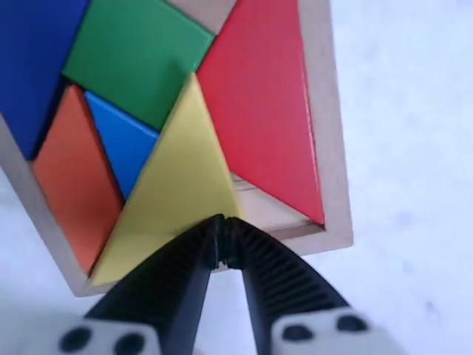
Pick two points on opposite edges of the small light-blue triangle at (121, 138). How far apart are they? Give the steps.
Actual span ≈ 1.7 cm
Endpoints: (104, 146), (149, 128)
Apparent span = sqrt((149 - 104)^2 + (146 - 128)^2) = 48 px
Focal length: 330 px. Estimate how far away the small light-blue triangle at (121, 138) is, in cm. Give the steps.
Distance = focal length * actual span / apparent span = 330 * 1.7 / 48 = 11.7 cm
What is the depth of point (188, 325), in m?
0.092
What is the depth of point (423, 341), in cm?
15.9
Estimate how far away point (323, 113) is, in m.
0.108
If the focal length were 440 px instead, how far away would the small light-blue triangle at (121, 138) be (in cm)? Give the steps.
Distance = focal length * actual span / apparent span = 440 * 1.7 / 48 = 15.6 cm
